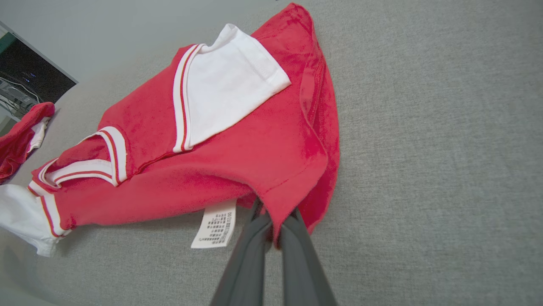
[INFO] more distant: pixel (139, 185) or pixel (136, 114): pixel (136, 114)
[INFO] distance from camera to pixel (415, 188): 5.4 inches
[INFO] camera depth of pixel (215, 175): 6.4 inches
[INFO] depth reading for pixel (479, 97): 5.6 inches
